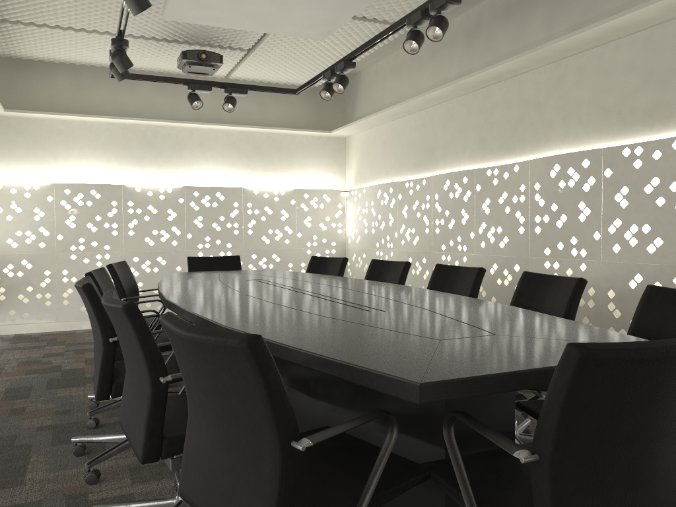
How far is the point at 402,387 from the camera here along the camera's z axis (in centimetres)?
113

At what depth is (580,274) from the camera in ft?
11.6

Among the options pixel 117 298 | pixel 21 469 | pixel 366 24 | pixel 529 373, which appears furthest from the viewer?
pixel 366 24

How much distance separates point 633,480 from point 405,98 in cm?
485

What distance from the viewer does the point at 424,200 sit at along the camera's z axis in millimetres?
5122

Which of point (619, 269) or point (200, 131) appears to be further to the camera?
point (200, 131)

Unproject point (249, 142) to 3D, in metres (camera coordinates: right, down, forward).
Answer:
(-0.95, -1.19, 6.32)

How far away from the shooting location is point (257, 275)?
12.5ft

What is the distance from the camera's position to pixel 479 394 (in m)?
1.15

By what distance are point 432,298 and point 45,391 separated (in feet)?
8.04

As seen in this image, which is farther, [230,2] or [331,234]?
[331,234]

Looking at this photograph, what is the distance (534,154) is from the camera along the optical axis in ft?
13.0

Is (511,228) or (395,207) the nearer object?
(511,228)

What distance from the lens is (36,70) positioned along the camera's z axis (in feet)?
18.0

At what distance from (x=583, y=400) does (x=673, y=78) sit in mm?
2696

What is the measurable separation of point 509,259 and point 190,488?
10.4 ft

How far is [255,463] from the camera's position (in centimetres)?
114

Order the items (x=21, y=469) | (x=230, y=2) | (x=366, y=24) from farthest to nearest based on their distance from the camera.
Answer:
(x=366, y=24) > (x=230, y=2) > (x=21, y=469)

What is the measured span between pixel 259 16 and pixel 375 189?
2857mm

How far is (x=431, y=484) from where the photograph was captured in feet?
4.97

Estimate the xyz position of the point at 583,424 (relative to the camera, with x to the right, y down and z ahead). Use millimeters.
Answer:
(419, 293, 1001)

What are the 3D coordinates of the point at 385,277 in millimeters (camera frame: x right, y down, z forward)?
(300, 153, 3719)

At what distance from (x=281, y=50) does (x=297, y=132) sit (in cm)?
141
